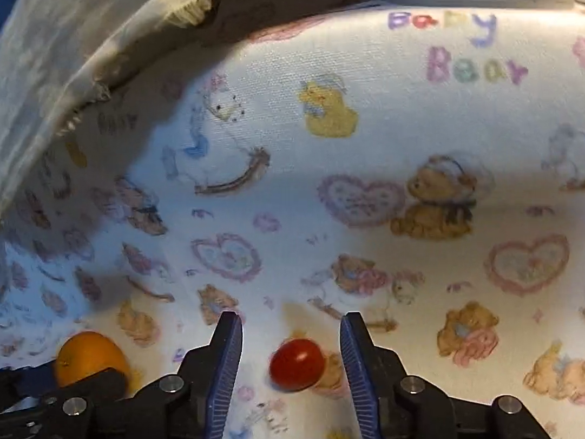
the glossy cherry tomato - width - 2.7 centimetres
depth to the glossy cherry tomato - 14.7 centimetres
